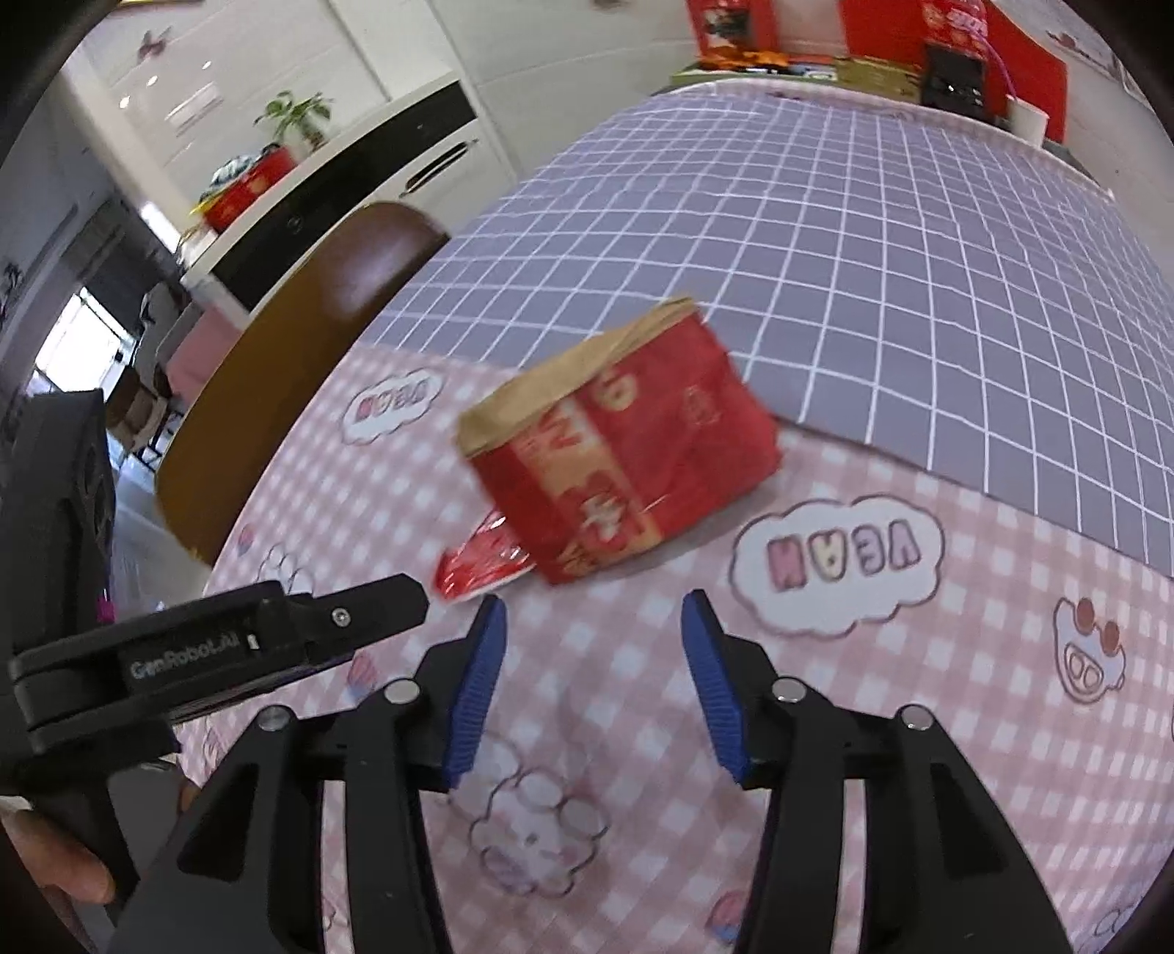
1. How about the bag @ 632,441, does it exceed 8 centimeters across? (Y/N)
Y
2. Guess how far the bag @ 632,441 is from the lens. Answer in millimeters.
About 179 millimeters
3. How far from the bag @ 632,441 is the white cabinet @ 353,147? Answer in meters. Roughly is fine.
About 1.19 meters
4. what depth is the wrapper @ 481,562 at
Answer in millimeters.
About 212 millimeters
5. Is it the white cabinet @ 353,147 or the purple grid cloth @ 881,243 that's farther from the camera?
The white cabinet
